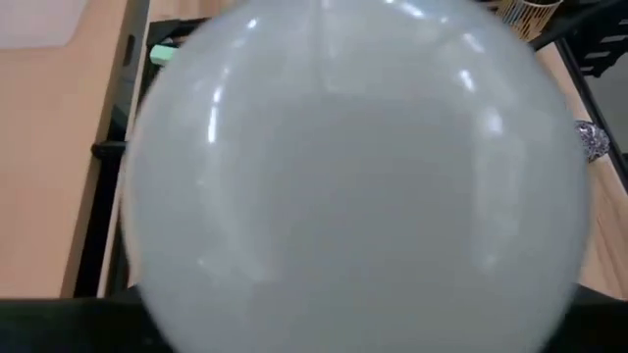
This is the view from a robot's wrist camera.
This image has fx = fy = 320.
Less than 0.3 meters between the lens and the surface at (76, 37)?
no
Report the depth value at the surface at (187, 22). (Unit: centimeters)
Close to 59.8 centimeters.
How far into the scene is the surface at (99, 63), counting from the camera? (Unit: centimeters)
58.0 centimeters, roughly.
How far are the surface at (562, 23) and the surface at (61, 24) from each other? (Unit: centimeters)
I get 90.5 centimeters.
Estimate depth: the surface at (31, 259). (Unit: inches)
Roughly 18.4 inches from the viewpoint.
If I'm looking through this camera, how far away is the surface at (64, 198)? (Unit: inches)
Around 19.5 inches.
